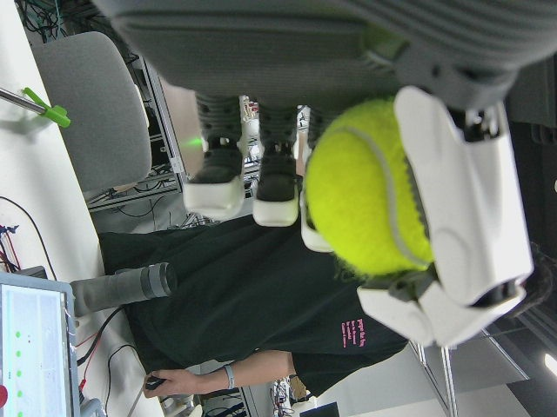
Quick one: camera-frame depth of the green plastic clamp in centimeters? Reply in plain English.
90.5 cm, roughly.
